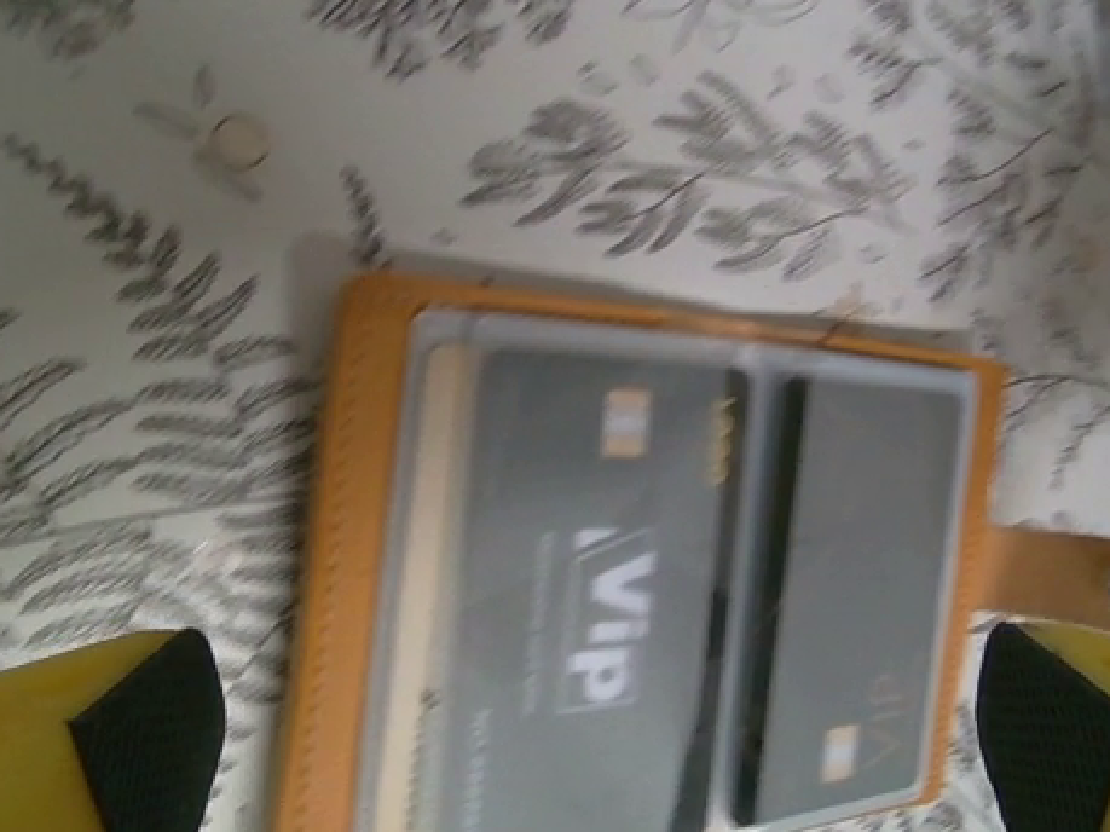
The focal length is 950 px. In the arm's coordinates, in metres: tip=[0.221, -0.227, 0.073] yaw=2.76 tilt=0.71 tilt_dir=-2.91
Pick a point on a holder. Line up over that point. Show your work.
Holder: at (318, 567)
Going straight down, the gripper lands at: (389, 546)
Offset right in the image ≈ -0.009 m
Offset up in the image ≈ -0.001 m
Image right, in the arm's axes = (cos(yaw), sin(yaw)) = (cos(2.76), sin(2.76)) = (-0.928, 0.372)
Image up, in the arm's axes = (-sin(yaw), cos(yaw)) = (-0.372, -0.928)
Move = offset right × image right + offset up × image up = -0.009 × (-0.928, 0.372) + (-0.001) × (-0.372, -0.928) = (0.009, -0.002) m
New position = tip + move = (0.221, -0.227) + (0.009, -0.002) = (0.230, -0.229) m
Distance to move = √(0.009² + (-0.002)²) = 0.009 m
Lined up before the move (within 0.02 m)? 0.009 < 0.02, so yes
